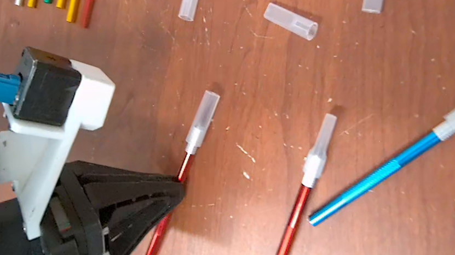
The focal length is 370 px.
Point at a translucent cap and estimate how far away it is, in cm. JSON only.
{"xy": [205, 113], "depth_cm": 29.3}
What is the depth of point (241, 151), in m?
0.277
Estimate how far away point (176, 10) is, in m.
0.316
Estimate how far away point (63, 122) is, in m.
0.202
